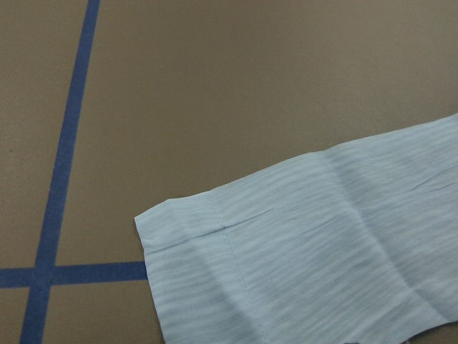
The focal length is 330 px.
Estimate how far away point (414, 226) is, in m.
0.21
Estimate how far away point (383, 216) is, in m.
0.21
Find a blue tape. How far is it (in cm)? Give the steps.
Location: (132, 270)
Opposite edges: (54, 275), (145, 270)
Apparent span = √((145 - 54)² + (275 - 270)²) = 91 px
Actual span ≈ 4.6 cm
Distance = focal length · actual span / apparent span = 330 · 4.6 / 91 = 16.7 cm
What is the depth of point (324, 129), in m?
0.25
